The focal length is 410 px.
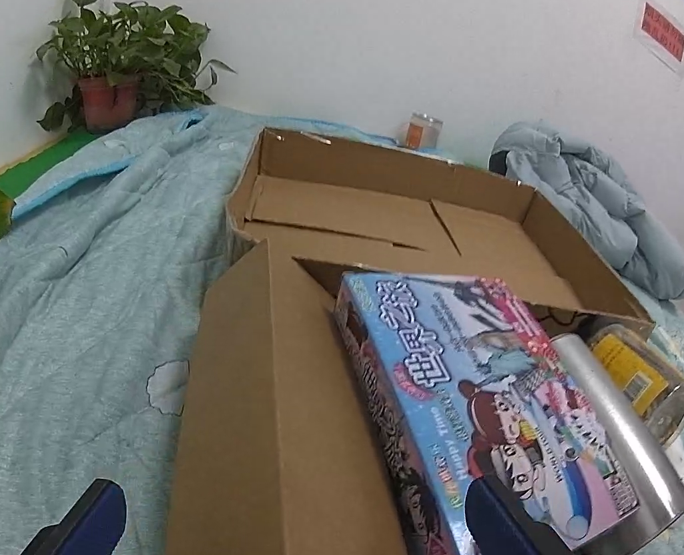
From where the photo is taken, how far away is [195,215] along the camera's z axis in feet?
1.532

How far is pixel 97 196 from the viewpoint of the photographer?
43.3cm

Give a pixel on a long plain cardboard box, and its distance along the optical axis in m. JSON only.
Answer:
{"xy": [285, 509], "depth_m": 0.116}

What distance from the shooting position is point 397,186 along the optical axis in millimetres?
670

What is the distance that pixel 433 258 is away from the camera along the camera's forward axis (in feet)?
1.616

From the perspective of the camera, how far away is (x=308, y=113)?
1081 mm

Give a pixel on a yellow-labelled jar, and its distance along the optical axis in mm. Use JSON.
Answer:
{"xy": [639, 377], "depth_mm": 271}

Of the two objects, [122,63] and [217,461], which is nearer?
[217,461]

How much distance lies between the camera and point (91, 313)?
28.6cm

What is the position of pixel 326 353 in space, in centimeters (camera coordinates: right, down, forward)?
(-0.8, 4.2, 22.6)

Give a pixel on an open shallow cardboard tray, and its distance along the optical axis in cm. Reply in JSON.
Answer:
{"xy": [580, 249], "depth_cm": 53.7}

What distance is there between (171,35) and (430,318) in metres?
0.901

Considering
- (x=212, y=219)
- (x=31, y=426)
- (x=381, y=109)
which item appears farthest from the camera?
(x=381, y=109)

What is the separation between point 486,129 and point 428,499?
1.199m

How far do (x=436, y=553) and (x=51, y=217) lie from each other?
0.460 m

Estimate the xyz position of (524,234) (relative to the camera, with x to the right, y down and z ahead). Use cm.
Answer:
(31.6, -8.6, 66.8)

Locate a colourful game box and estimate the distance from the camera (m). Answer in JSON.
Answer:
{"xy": [480, 417], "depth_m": 0.186}

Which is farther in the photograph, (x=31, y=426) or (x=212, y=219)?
(x=212, y=219)

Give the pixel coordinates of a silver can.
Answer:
[620,430]

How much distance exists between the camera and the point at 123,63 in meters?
0.715

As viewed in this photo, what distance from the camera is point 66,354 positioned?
24.3 centimetres

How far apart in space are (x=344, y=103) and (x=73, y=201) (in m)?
0.838
